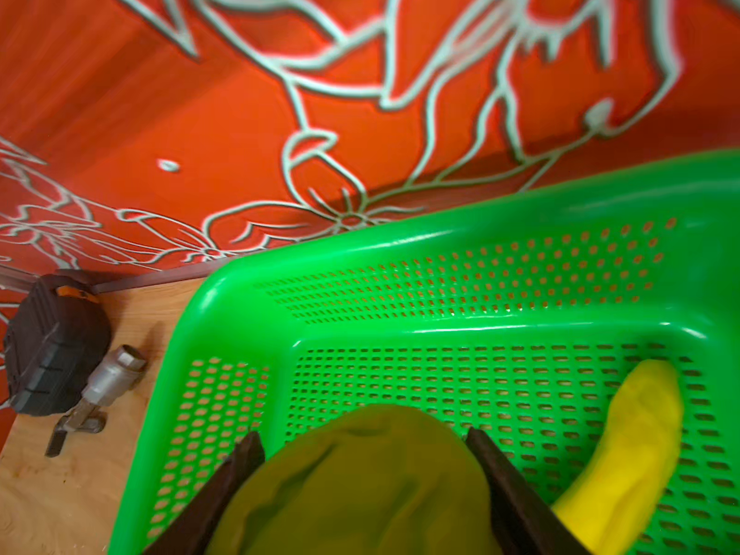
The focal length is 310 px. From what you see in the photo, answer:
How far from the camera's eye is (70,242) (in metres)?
0.456

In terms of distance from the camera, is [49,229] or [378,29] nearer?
[378,29]

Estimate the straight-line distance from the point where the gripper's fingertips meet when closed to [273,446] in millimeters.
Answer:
217

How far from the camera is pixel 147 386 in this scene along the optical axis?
0.406m

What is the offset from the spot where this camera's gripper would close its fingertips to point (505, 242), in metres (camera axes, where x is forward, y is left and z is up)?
(0.058, -0.069, 0.064)

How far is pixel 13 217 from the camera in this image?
39.7cm

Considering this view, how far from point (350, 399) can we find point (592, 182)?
0.683 feet

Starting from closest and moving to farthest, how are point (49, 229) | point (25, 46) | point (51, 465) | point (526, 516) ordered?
point (526, 516)
point (25, 46)
point (49, 229)
point (51, 465)

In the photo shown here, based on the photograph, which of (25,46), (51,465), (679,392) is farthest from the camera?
(51,465)

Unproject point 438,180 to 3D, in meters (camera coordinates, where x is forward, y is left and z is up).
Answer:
(0.257, -0.057, 0.076)

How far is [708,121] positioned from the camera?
18.6cm

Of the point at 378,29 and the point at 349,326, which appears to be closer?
the point at 378,29

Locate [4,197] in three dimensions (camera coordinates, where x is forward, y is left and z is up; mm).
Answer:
(354, 426, 87)

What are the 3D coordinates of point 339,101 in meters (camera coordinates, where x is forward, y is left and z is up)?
(0.201, 0.020, 0.108)

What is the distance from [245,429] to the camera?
0.268 m

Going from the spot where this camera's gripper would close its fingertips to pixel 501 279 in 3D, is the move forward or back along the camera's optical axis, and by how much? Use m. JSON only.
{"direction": "forward", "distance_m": 0.082}

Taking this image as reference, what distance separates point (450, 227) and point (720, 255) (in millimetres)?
114

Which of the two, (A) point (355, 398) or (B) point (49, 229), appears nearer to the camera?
(A) point (355, 398)

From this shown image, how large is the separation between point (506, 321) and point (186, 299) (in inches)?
16.16

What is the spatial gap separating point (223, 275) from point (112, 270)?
46.5 cm

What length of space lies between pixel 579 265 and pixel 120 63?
0.955 feet

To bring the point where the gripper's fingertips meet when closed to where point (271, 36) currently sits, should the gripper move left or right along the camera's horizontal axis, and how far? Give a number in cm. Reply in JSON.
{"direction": "left", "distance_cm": 5.2}

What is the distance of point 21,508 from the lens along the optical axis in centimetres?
45.8

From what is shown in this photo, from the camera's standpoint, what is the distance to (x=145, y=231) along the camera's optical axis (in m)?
0.403

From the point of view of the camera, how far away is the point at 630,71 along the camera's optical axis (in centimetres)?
16.5

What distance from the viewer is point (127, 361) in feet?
1.295

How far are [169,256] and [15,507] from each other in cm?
42.0
